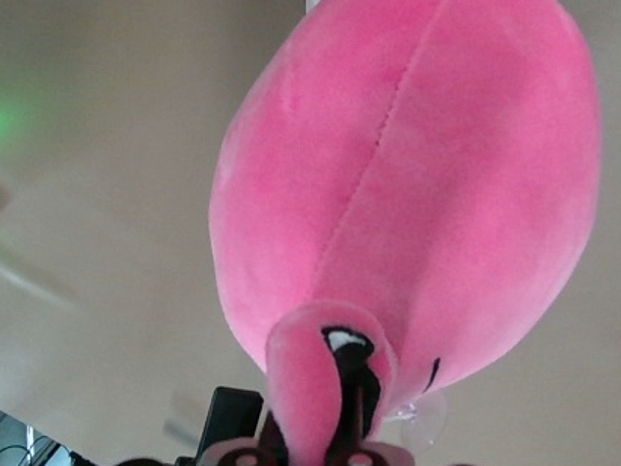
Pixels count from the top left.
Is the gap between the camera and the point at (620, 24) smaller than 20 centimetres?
No.
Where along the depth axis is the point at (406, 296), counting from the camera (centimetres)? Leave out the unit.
17.3
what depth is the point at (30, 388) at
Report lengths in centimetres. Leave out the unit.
122.9
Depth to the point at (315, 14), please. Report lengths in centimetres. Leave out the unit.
21.1
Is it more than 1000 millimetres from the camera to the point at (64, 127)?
No.
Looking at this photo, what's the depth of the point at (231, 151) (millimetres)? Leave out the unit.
207
